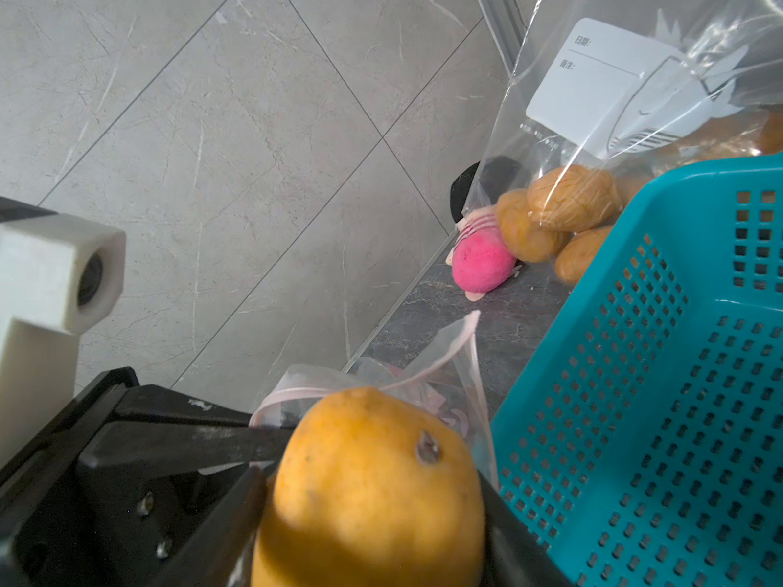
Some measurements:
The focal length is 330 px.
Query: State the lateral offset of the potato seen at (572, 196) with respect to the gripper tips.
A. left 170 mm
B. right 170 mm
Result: B
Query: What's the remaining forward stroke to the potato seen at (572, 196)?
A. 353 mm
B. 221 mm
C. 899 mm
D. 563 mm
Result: B
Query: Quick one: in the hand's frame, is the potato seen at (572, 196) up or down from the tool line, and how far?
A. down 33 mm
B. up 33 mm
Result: B
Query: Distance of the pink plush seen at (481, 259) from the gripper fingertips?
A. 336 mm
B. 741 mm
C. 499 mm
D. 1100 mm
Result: A
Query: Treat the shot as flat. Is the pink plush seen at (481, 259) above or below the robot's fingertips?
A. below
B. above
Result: B
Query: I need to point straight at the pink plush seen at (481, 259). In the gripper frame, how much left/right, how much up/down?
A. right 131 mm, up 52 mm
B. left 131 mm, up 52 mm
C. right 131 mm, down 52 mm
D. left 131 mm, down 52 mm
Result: C
